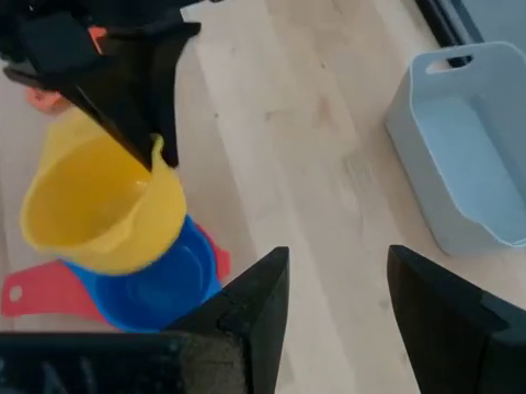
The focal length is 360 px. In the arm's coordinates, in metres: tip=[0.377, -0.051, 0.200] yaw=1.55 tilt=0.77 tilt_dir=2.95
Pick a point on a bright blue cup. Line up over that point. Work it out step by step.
Bright blue cup: pixel (164, 275)
Where the gripper would land: (274, 316)
Offset right in the image ~ -0.091 m
Offset up in the image ~ 0.028 m
Image right, in the arm's axes = (cos(yaw), sin(yaw)) = (cos(1.55), sin(1.55)) = (0.021, 1.000)
Image up, in the arm's axes = (-sin(yaw), cos(yaw)) = (-1.000, 0.021)
Move = offset right * image right + offset up * image up = -0.091 * (0.021, 1.000) + 0.028 * (-1.000, 0.021) = (-0.030, -0.090) m
Goal = tip + move = (0.377, -0.051) + (-0.030, -0.090) = (0.347, -0.141) m
Distance to move = sqrt((-0.030)**2 + (-0.090)**2) = 0.095 m
Already lined up (within 0.02 m)? 0.095 >= 0.02, so no
